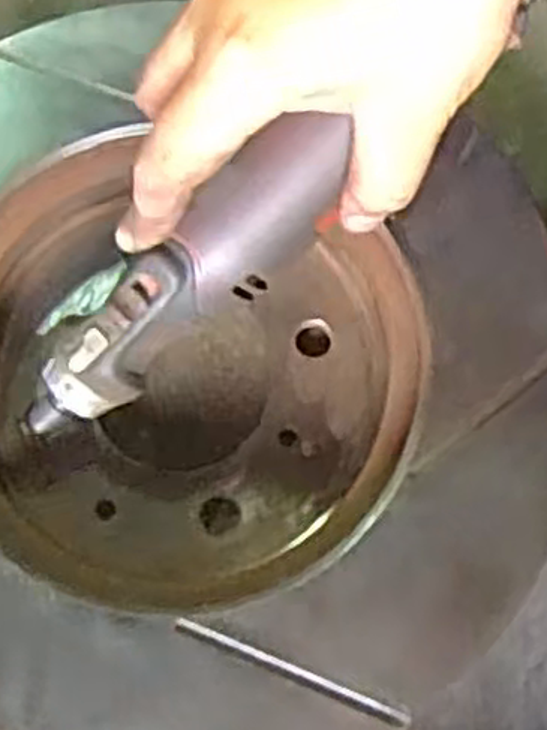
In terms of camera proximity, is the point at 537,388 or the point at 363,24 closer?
the point at 363,24

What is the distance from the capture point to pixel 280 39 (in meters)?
0.255

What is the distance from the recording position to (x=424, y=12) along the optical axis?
0.851 ft

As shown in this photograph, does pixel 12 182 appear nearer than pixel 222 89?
No

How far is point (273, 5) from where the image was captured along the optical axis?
25.3 centimetres

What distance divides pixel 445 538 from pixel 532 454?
3.8cm

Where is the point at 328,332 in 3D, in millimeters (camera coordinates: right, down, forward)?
(20, -12, 377)

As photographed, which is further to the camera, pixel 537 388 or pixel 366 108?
pixel 537 388

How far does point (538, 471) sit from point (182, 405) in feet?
0.410

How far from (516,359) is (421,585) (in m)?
0.078

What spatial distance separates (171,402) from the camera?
0.374 meters

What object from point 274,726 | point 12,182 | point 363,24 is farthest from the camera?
point 12,182

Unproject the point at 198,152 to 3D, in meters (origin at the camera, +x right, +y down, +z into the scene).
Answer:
(-0.020, -0.057, 0.273)

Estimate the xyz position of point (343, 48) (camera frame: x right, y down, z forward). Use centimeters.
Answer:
(1.8, -8.0, 26.0)

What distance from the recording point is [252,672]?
30.9 cm

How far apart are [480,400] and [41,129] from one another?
0.172 m

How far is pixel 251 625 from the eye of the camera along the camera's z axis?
31.2 cm

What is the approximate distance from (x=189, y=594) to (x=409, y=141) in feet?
0.495

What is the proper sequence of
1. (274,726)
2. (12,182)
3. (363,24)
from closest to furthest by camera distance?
(363,24) → (274,726) → (12,182)

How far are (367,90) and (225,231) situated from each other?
6.6 centimetres

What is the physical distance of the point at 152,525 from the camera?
0.356m

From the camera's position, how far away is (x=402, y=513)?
32.0cm

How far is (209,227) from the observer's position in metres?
0.310
